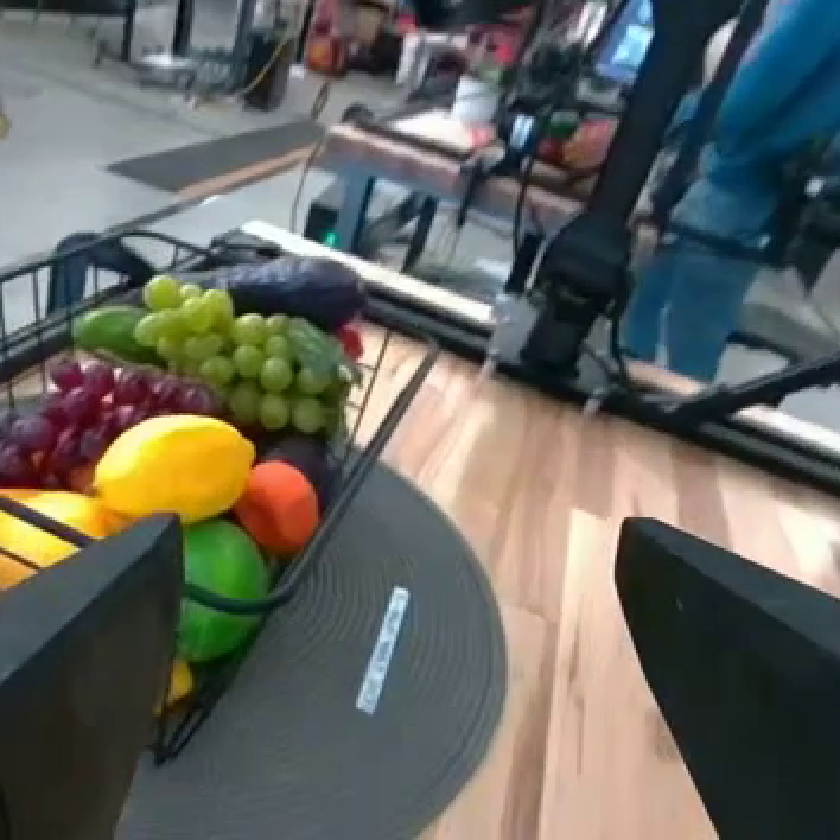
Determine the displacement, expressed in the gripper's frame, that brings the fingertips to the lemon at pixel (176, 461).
left: 3.2 inches / down: 2.7 inches / forward: 7.8 inches

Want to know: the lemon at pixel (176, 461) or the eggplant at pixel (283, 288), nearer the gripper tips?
lemon

